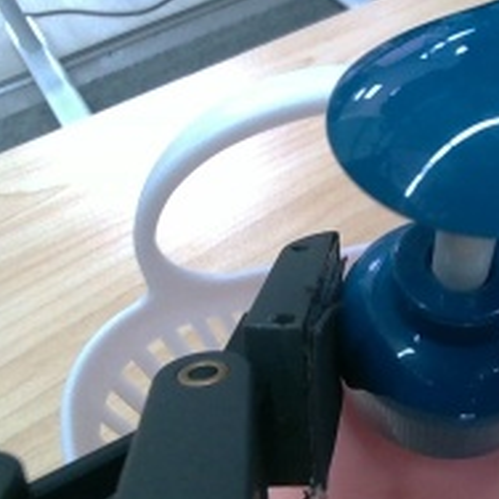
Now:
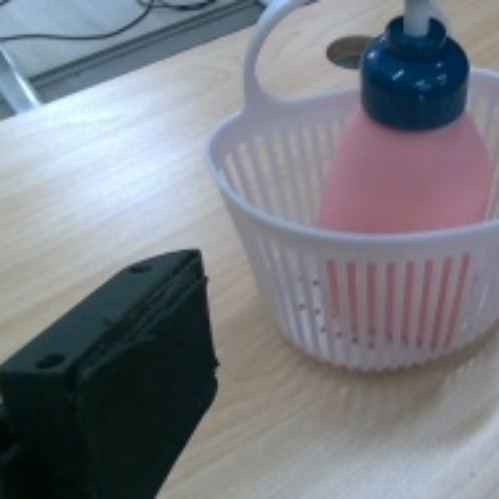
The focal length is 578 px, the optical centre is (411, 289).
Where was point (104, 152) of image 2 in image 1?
[37, 241]
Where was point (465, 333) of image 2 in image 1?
out of view
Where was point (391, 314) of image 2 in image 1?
out of view
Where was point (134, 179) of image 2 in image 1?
[68, 286]
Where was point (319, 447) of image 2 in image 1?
out of view
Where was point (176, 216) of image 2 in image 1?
hidden
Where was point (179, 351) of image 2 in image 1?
on the gripper
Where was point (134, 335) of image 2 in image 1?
on the gripper
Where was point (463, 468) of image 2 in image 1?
out of view
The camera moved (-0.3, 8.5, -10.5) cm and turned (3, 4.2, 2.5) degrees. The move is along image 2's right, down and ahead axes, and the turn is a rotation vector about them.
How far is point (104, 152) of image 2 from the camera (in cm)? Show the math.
Match in image 1: (37, 241)
Lens distortion: small
Corrected for the turn = (37, 241) rotated by (-3, -4.2, -2.5) degrees = (-26, 288)
Disparity in y = 288 - 152 = 136 px
Pixels from centre = 288 - 289 = -1 px
Depth = (focal length * move down - pixels from centre * move ahead) / disparity = (578 * 8.5 - (-1) * (-10.5)) / 136 = (4913 - 10.5) / 136 = 4902.5 / 136 = 36.0 cm
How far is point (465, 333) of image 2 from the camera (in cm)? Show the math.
Match in image 1: out of view, so can't triangulate
Depth by eye ~ 26.1 cm
